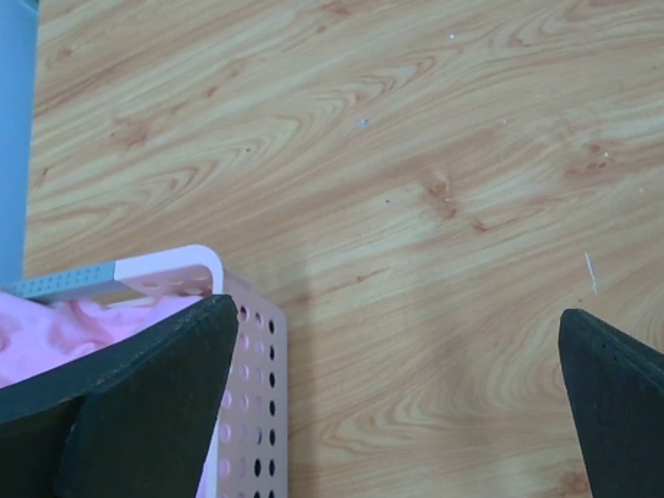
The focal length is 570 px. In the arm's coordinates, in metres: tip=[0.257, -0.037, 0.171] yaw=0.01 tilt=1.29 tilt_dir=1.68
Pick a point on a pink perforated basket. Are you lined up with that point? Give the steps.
Pink perforated basket: at (246, 474)
Going straight down, the gripper lands at: (497, 397)
Error right in the image ≈ -0.109 m
Error up in the image ≈ -0.040 m
Image right, in the arm's axes = (cos(yaw), sin(yaw)) = (cos(0.01), sin(0.01)) = (1.000, 0.010)
Image up, in the arm's axes = (-sin(yaw), cos(yaw)) = (-0.010, 1.000)
Move = error right × image right + error up × image up = -0.109 × (1.000, 0.010) + (-0.040) × (-0.010, 1.000) = (-0.109, -0.041) m
Target = tip + move = (0.257, -0.037) + (-0.109, -0.041) = (0.148, -0.078) m
Distance to move = √((-0.109)² + (-0.041)²) = 0.116 m
Lined up (within 0.02 m)? 0.116 ≥ 0.02, so no
